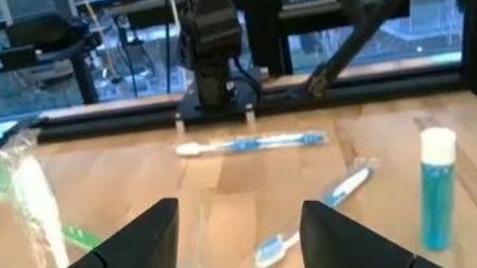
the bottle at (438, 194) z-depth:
30.9 cm.
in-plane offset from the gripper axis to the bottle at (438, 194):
16.4 cm right, 8.6 cm down.
